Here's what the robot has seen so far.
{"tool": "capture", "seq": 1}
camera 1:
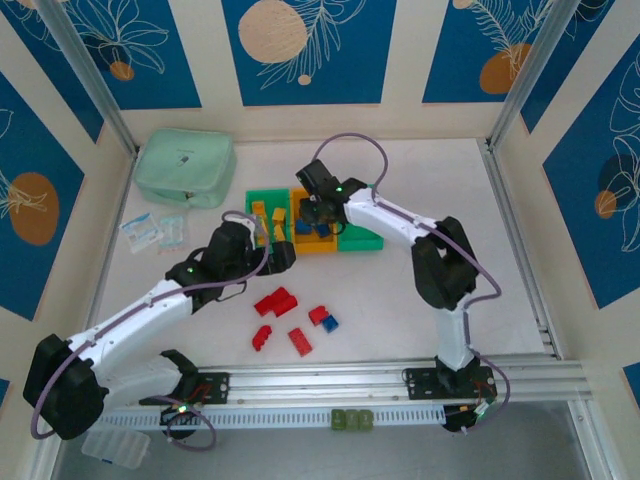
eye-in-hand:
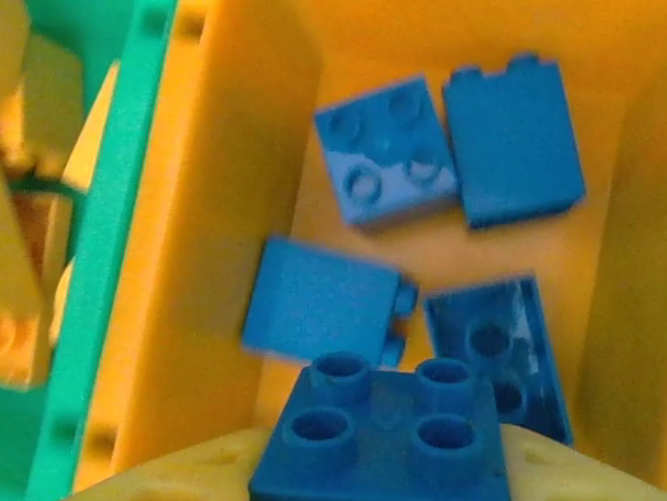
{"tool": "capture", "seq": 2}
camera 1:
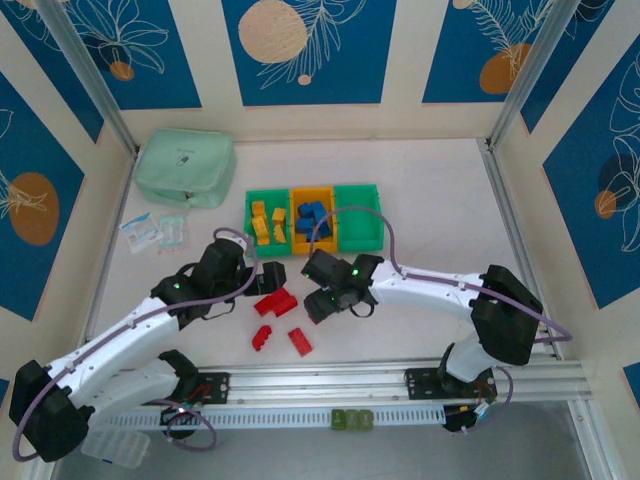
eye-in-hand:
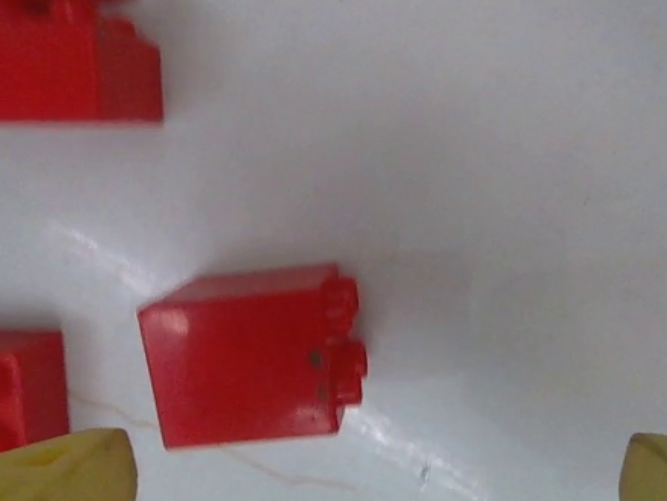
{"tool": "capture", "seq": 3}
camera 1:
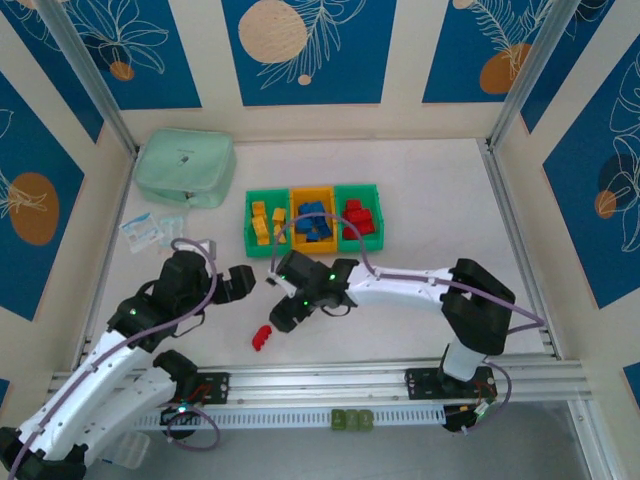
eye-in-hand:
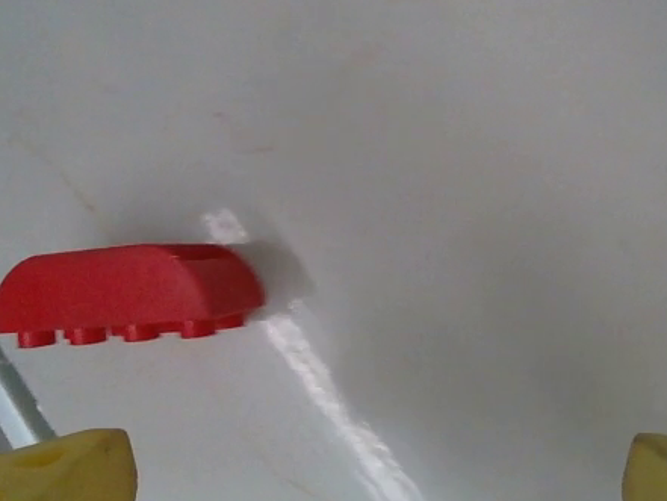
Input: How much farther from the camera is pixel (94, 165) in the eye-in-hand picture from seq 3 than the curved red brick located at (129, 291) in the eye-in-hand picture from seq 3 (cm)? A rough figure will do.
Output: 4
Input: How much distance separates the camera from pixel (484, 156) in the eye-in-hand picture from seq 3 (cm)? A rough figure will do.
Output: 15
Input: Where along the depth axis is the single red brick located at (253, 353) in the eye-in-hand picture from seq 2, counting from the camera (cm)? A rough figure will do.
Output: 12
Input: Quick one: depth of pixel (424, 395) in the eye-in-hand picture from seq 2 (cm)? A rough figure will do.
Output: 15
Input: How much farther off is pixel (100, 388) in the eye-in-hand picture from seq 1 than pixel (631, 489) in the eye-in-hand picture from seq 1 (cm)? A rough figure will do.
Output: 6
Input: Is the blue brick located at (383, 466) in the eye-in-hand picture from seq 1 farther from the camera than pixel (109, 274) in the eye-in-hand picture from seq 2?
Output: Nope.
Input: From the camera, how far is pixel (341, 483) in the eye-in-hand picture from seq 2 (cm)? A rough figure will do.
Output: 16
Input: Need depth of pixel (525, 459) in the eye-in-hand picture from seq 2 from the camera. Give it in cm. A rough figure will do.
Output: 15
